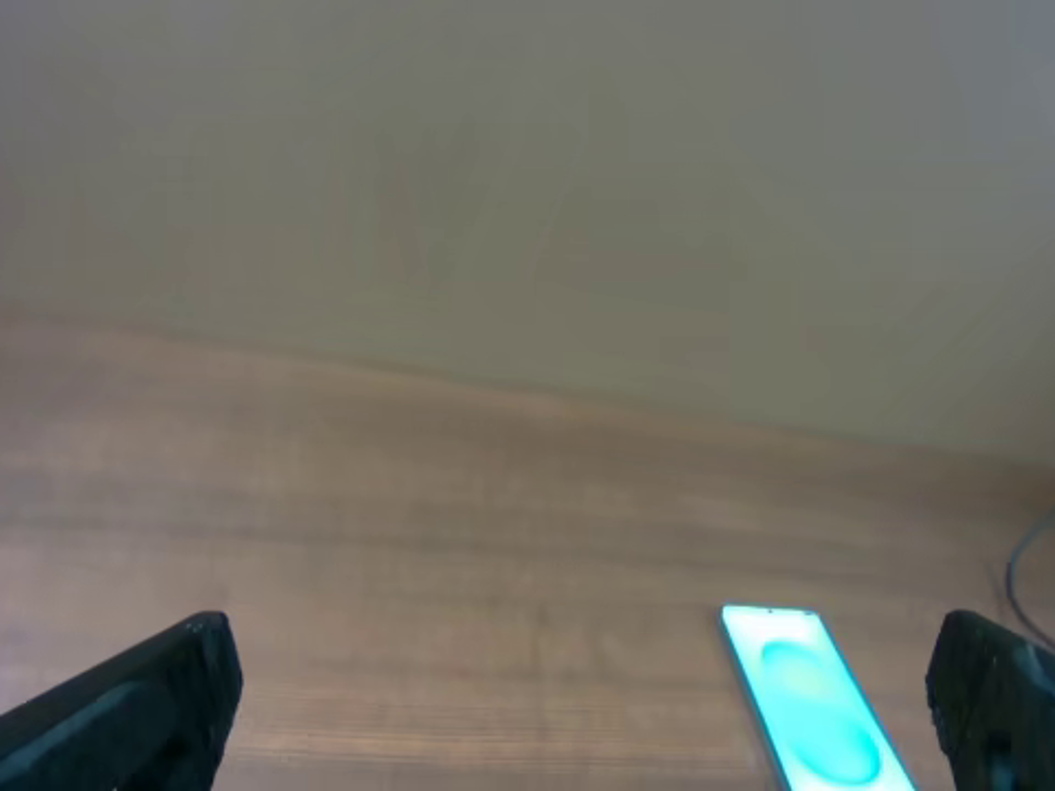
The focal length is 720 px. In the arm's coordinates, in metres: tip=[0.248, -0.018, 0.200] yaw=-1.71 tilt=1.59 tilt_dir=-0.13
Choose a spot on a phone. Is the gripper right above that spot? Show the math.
Phone: pixel (825, 737)
Where the gripper would land: below the picture
Error right in the picture ≈ 0.178 m
Error up in the picture ≈ 0.187 m
Picture right, in the arm's axes = (cos(yaw), sin(yaw)) = (cos(-1.71), sin(-1.71)) = (-0.139, -0.990)
Picture up, in the arm's axes = (-sin(yaw), cos(yaw)) = (0.990, -0.139)
Move = error right · picture right + error up · picture up = 0.178 · (-0.139, -0.990) + 0.187 · (0.990, -0.139) = (0.160, -0.202) m
Target = tip + move = (0.248, -0.018) + (0.160, -0.202) = (0.408, -0.220) m
Length of the move = √(0.160² + (-0.202)²) = 0.258 m
Lined up (within 0.02 m)? 0.258 ≥ 0.02, so no
